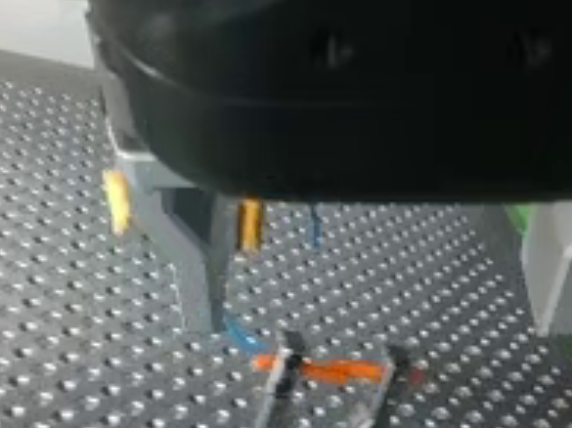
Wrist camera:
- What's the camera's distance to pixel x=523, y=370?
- around 20.2 in
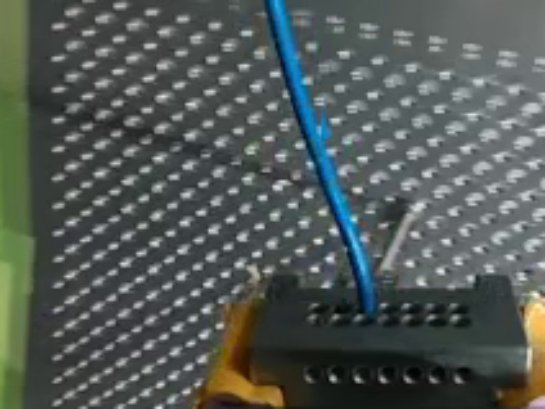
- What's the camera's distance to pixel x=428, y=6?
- around 16.8 in
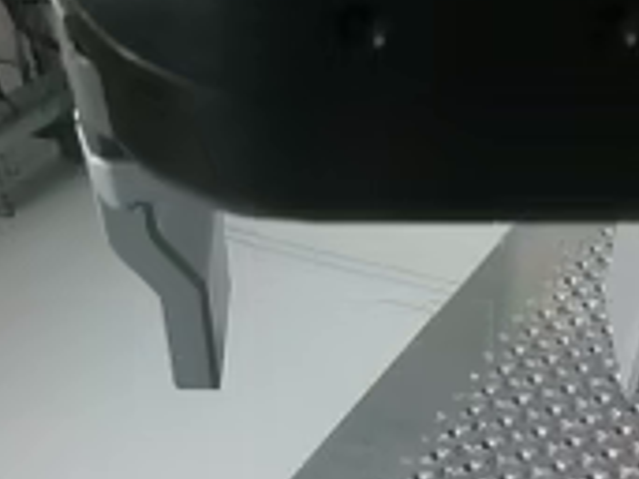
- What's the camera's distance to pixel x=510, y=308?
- around 27.7 in
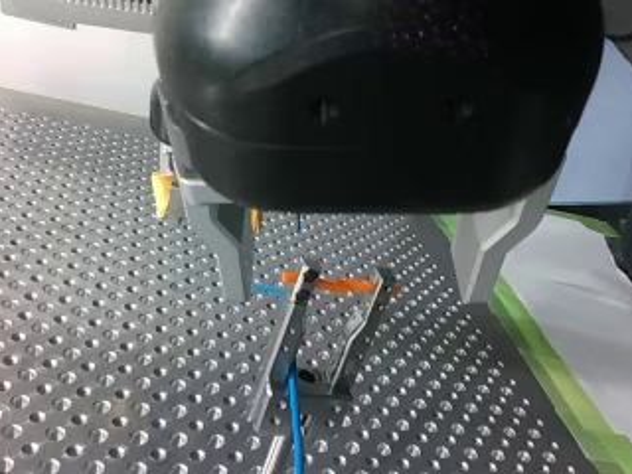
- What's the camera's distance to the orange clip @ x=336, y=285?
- around 7.1 in
